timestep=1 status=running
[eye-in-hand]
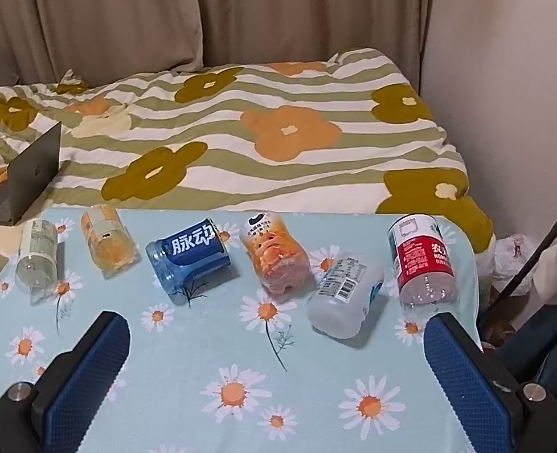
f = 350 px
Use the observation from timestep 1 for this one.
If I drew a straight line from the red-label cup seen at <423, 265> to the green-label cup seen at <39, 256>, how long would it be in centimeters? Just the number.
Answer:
47.6
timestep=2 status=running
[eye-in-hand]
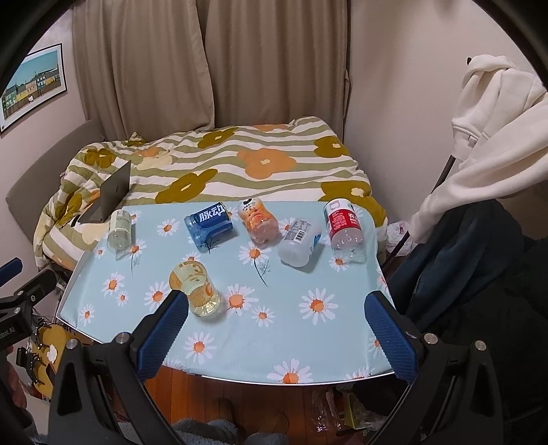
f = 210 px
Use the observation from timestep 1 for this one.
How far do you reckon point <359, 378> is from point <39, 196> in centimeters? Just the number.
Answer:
102.9
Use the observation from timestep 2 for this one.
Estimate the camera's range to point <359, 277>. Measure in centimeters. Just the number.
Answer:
36.3
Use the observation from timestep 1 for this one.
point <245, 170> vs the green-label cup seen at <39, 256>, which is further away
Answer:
point <245, 170>
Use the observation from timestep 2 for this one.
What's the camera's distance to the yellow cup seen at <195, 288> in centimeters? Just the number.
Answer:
28.9
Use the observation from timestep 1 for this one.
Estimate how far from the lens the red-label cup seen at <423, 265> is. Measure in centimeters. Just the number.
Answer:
34.6
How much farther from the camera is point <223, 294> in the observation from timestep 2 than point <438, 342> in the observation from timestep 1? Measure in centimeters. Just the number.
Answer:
24.7
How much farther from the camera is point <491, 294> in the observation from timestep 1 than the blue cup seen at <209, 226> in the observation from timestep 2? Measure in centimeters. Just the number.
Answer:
32.9
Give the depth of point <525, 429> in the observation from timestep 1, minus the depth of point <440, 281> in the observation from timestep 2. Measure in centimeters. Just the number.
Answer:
-18.6
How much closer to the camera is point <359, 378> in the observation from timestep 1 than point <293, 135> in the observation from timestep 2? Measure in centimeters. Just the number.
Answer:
90.9
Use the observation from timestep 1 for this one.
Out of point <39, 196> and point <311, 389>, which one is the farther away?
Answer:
point <39, 196>
